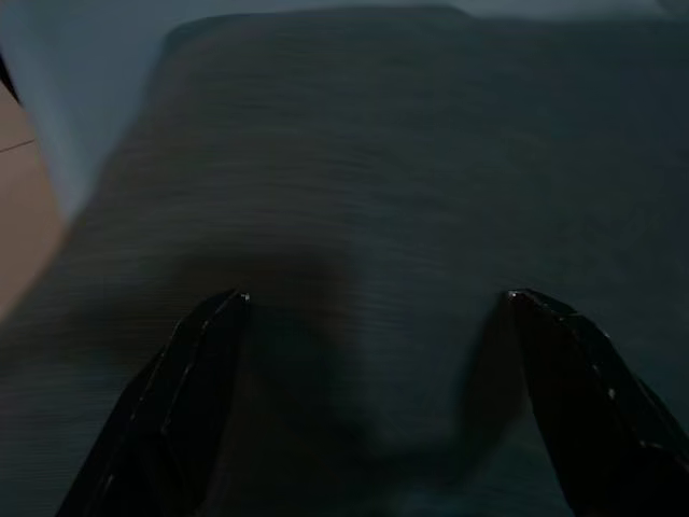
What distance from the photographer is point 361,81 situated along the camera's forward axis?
133 mm

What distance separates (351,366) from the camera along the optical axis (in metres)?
0.106

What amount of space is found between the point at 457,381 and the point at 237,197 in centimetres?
7.3

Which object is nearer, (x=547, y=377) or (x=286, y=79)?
(x=547, y=377)

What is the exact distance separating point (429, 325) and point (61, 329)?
0.087m

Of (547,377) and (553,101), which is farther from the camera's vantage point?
(553,101)

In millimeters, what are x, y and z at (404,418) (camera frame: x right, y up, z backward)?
(14, -39, -107)

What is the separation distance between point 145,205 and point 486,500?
0.116m

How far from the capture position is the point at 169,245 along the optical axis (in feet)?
0.362

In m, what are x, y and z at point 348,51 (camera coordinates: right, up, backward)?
(0.000, 0.065, -0.139)

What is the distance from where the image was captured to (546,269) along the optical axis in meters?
0.115

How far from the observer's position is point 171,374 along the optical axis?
2.99 inches

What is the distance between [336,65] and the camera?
0.135m

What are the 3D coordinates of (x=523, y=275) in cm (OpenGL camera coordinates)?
(4.6, -0.5, -11.5)

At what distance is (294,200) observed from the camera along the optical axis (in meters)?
0.114

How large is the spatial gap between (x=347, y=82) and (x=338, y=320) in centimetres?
7.3

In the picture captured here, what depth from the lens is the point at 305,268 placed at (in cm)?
10.9

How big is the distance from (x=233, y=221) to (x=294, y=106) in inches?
1.58

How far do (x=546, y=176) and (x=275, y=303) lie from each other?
0.084 metres

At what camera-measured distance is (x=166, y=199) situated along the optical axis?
115mm
